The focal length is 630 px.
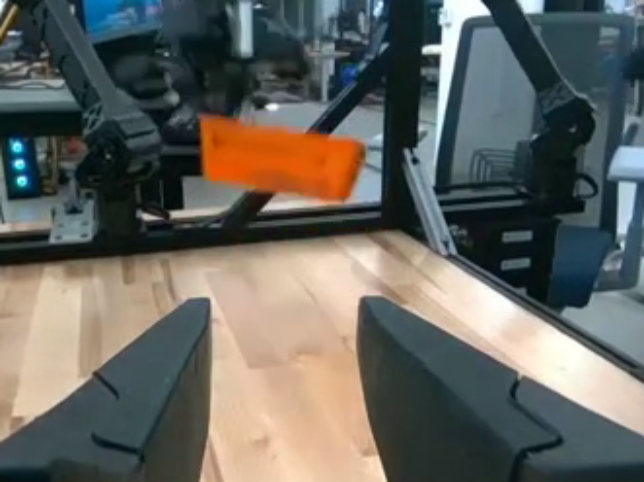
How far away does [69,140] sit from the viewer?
41.35 inches

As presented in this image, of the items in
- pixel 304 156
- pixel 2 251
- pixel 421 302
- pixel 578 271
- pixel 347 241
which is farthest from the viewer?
pixel 578 271

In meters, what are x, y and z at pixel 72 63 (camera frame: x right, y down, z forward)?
(-0.274, -0.196, 0.653)

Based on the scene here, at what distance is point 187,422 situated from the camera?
77 millimetres

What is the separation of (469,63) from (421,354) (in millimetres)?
1835

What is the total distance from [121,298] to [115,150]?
164 mm

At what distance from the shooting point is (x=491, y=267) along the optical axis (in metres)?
0.887

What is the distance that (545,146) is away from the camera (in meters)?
0.885

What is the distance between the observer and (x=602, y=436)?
67 millimetres

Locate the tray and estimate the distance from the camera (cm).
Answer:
[277, 162], 56.5 cm

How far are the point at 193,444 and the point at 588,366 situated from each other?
0.484 meters

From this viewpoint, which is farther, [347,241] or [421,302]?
[347,241]

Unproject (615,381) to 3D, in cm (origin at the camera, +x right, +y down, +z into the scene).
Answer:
(20.8, 10.1, 49.1)

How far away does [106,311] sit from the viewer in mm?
581

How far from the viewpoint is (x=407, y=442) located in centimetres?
8.9

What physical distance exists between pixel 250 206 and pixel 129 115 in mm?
191

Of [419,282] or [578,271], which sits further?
[578,271]

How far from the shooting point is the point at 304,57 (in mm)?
592
